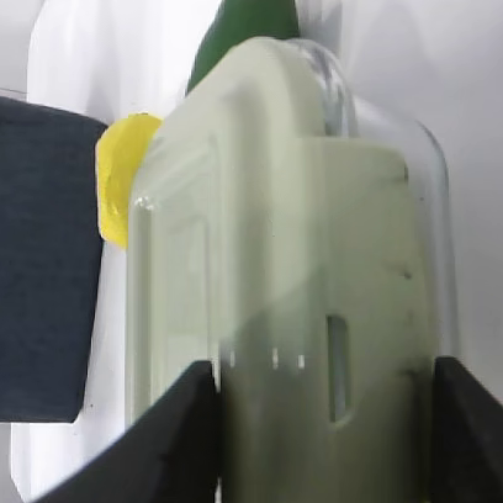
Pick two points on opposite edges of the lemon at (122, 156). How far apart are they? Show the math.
True span ≈ 6.0 cm
Edges: (100, 233), (135, 113)
Apparent span = √((135 - 100)² + (233 - 113)²) = 125 px
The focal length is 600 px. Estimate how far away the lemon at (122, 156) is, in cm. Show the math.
Depth = focal length · true span / apparent span = 600 · 6.0 / 125 = 28.8 cm
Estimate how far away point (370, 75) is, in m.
0.18
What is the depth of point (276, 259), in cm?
9.9
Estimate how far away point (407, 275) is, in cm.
10.4
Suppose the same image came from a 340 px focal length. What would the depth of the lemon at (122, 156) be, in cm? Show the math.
Depth = focal length · true span / apparent span = 340 · 6.0 / 125 = 16.3 cm
